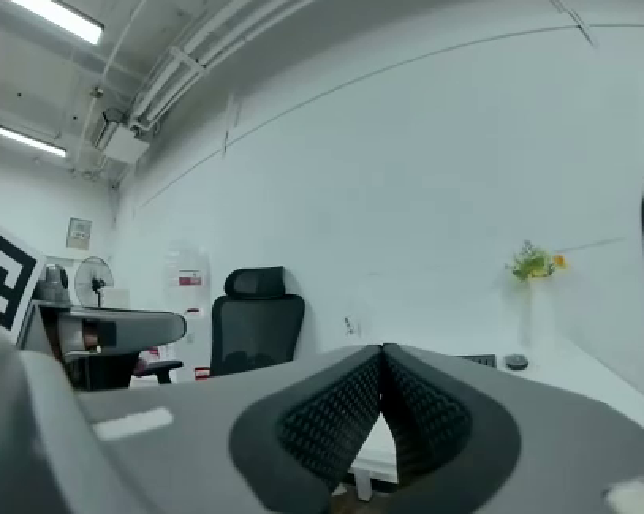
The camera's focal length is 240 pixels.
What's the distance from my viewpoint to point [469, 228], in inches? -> Close to 29.8 inches.
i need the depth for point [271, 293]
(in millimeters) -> Depth: 1212 millimeters.
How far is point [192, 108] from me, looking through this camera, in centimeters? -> Around 254.9 centimeters.
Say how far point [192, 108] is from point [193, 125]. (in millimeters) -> I'd say 430 millimeters.
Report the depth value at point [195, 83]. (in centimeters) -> That's 180.9 centimeters.
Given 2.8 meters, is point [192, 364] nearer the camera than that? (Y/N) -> Y
